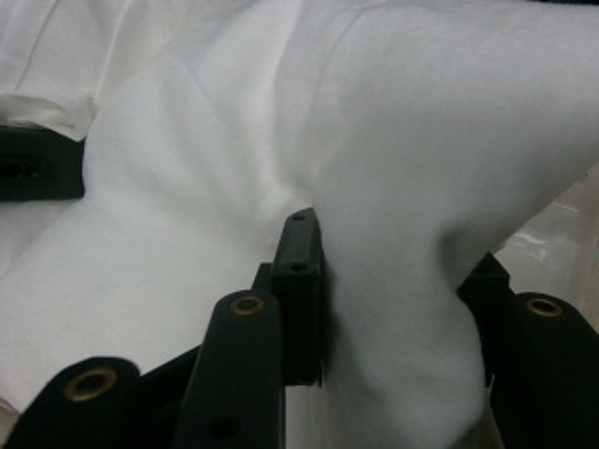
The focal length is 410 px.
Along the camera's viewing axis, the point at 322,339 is 8 centimetres out.
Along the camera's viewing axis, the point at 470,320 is 7 centimetres out.
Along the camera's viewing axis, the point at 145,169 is 13 centimetres out.
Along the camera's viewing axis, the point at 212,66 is 12 centimetres out.
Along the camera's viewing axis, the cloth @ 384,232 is 7 centimetres out.
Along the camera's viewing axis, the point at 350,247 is 8 centimetres out.
